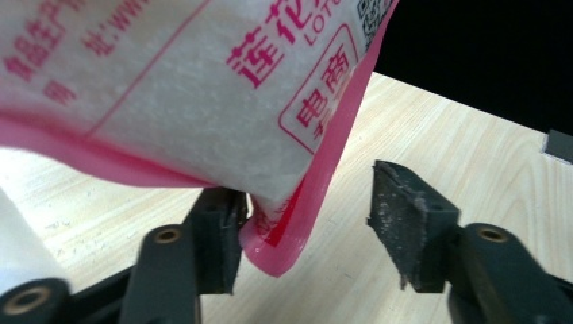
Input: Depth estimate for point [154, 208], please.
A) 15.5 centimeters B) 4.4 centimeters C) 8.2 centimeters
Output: A) 15.5 centimeters
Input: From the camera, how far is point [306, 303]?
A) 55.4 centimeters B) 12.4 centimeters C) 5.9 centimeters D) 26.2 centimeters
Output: B) 12.4 centimeters
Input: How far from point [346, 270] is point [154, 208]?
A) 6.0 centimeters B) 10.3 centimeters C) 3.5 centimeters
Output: B) 10.3 centimeters
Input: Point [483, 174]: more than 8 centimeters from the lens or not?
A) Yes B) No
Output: A) Yes
